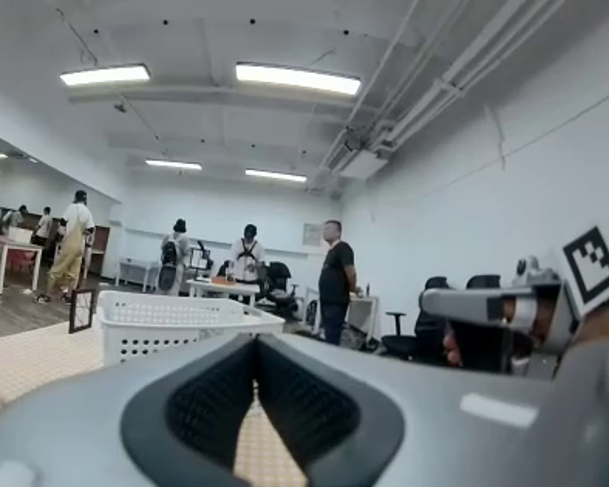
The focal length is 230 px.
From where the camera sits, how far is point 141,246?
4.492 metres

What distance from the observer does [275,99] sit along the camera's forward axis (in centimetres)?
290.8

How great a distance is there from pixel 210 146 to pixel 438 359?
192.16 inches

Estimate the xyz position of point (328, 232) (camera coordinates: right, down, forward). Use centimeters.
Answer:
(23.9, -10.5, 234.7)

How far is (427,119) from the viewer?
2.271 m

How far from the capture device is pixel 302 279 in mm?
5378

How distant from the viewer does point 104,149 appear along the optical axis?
3446 millimetres

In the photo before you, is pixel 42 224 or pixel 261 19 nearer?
pixel 261 19

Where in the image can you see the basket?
(181, 325)

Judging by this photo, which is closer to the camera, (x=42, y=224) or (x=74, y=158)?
(x=74, y=158)

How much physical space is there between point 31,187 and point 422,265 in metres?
8.760

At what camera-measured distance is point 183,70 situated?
92.48 inches

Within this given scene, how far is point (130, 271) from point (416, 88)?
630.9 cm

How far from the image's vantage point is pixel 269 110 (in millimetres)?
2928

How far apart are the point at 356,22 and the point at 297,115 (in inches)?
56.77

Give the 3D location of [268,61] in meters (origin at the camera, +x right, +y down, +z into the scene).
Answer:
(-0.346, -2.266, 2.380)

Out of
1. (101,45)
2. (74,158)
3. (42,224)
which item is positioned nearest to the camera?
(101,45)

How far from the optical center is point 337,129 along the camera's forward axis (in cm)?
361.5
